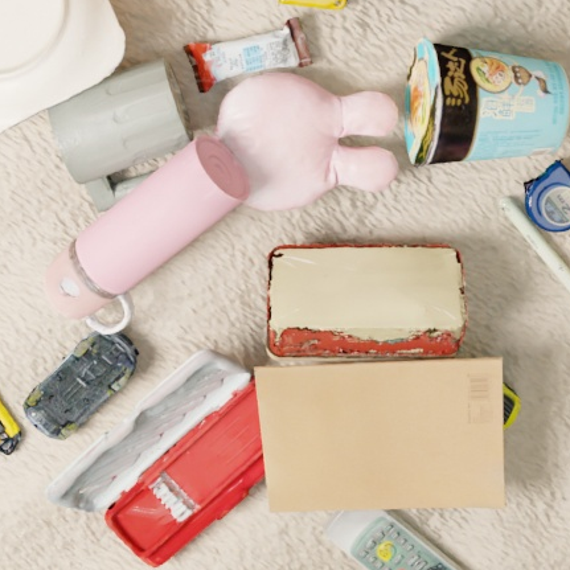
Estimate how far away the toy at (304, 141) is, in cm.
103.6
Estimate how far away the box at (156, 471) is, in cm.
107.9
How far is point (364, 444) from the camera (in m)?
1.04
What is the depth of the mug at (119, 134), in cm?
103.0
